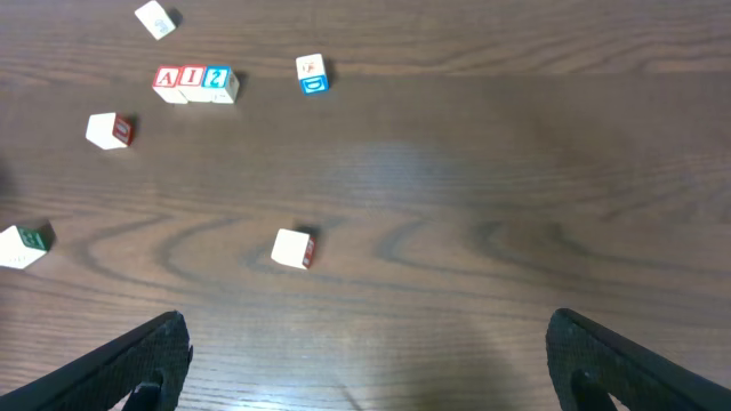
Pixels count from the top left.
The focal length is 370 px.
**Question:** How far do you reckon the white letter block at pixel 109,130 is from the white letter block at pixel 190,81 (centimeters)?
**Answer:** about 10.5 centimeters

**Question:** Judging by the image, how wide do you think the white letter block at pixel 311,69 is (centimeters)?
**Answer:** about 3.1 centimeters

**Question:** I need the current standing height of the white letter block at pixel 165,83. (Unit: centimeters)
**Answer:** about 3.2 centimeters

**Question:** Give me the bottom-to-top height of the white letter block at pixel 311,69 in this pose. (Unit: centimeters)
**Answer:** about 3.0 centimeters

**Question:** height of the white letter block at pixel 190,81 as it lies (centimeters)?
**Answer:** about 3.2 centimeters

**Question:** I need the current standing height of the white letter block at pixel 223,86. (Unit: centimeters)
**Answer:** about 3.2 centimeters

